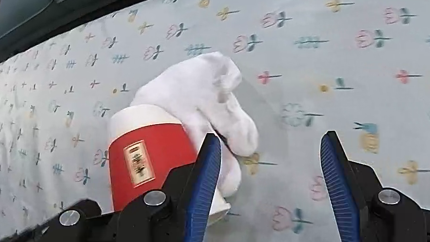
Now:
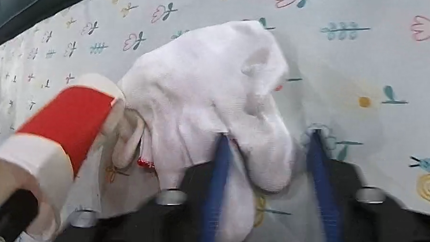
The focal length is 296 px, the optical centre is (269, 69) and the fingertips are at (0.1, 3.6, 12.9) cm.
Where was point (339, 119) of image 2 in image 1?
[306, 99]
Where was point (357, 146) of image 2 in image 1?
[318, 116]
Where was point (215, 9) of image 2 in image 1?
[217, 29]
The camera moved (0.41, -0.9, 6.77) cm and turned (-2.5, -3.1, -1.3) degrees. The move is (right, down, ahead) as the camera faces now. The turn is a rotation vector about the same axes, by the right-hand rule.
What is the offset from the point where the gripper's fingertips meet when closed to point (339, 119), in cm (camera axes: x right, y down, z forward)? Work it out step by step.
Match in image 1: (306, 99)
Lens distortion: small
Without the rotation = (306, 99) rotated by (2.5, 3.1, 1.3) degrees = (322, 87)
Disparity in y = 87 - 119 = -32 px
Pixels from centre = 87 - 69 = 18 px
Depth = (focal length × move down - pixels from centre × move ahead) / disparity = (296 × (-0.9) - 18 × 6.77) / (-32) = (-266.4 - 121.86) / (-32) = -388.26 / (-32) = 12.1 cm
Right of the camera = (x - centre x) × depth / focal length = (339 - 269) × 12.1 / 296 = 2.9 cm
Down from the camera = (y - centre y) × depth / focal length = (119 - 69) × 12.1 / 296 = 2.0 cm
Offset = (right, down, depth) - fingertips = (2.9, 2.0, 12.1) - (0.1, 3.6, 12.9) = (2.8, -1.6, -0.8) cm
Between the fingers? maybe
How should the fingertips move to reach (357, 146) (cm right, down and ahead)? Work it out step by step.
Match in image 1: (318, 116)
Lens distortion: too large to triangulate
Estimated depth ≈ 11.8 cm
Right of the camera ≈ 3.7 cm
Down from the camera ≈ 3.2 cm
Offset = (right, down, depth) - fingertips = (3.7, 3.2, 11.8) - (0.1, 3.6, 12.9) = (3.6, -0.4, -1.1) cm
Between the fingers? maybe
